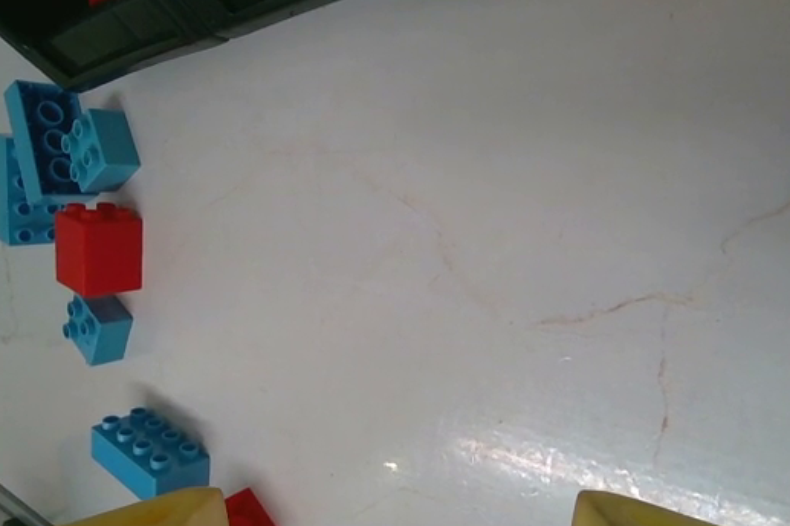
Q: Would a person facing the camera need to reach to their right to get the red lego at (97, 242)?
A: yes
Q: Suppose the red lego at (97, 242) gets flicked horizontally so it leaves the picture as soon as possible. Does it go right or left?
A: left
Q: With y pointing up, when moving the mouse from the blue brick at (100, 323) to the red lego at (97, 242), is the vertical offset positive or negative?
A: positive
